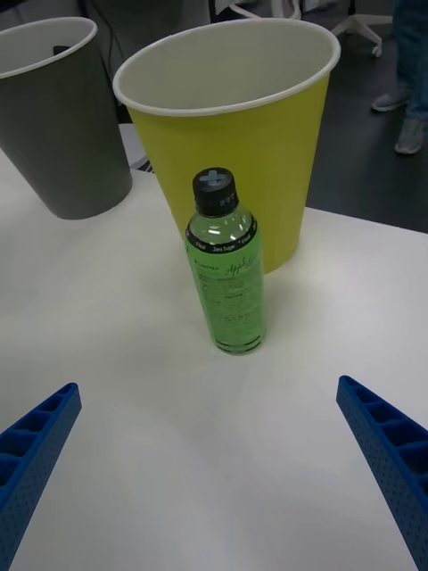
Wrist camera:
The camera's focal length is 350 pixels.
Of the green bin at (177, 153) and the gray bin at (62, 134), nearest the camera position is the green bin.
